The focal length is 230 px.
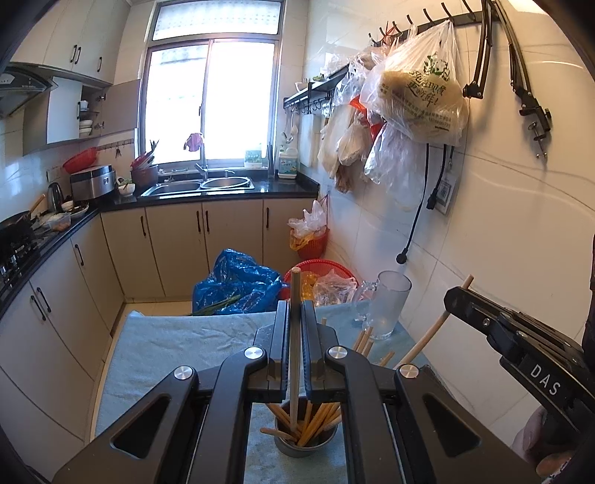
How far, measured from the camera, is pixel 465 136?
40.2 centimetres

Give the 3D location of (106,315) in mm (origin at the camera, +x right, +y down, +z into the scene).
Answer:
(-1214, 428, 1043)

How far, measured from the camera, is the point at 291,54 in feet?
4.460

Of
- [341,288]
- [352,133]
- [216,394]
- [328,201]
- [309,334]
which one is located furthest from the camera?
[328,201]

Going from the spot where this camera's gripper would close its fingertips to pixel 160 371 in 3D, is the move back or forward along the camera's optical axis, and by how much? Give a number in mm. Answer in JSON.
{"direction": "forward", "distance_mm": 220}

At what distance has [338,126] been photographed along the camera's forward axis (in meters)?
0.902

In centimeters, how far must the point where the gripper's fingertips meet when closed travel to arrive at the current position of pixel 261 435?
31.3

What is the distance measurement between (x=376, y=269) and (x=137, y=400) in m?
0.861

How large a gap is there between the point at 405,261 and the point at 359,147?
0.441 m

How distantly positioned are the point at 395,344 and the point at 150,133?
6.844 ft

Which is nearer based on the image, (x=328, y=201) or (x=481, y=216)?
(x=481, y=216)

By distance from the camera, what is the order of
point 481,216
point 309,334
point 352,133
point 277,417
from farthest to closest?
point 352,133
point 481,216
point 277,417
point 309,334

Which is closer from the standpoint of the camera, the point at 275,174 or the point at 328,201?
the point at 328,201

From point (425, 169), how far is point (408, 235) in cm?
21.8

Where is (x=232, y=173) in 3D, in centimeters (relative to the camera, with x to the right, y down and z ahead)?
(-48.7, -57.5, 165.9)

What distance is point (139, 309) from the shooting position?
1347 millimetres

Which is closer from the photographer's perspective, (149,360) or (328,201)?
(149,360)

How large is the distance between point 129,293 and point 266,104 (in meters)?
1.821

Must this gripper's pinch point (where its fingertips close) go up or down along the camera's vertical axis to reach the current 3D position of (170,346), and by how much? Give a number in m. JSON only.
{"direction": "down", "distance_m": 0.179}

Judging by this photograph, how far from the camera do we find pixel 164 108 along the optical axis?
1.382 m

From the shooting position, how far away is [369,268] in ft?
2.953

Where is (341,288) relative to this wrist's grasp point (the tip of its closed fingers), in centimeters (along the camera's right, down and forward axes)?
(18.2, 12.7, 77.3)

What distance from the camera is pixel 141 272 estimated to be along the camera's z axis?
1305 millimetres

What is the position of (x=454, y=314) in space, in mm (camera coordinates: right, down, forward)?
(110, 46, 127)

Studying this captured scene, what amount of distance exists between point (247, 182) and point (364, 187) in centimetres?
87.2

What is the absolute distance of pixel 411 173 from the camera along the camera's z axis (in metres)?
0.569

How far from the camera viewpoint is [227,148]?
5.515ft
